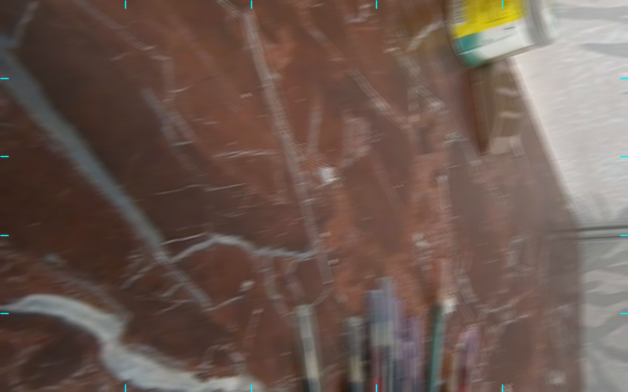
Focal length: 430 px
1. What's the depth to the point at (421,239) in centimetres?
around 32.4 cm
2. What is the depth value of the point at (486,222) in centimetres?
around 43.2 cm
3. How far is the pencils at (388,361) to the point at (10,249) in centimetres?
around 20.1 cm
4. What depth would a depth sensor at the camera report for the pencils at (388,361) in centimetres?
around 26.3 cm
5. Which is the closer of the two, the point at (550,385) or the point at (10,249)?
the point at (10,249)
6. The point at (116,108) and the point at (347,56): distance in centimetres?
around 15.3 cm
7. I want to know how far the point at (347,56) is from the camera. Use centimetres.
around 27.5 cm
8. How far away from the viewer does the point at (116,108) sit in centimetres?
around 16.7 cm
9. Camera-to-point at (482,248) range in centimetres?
around 41.7 cm
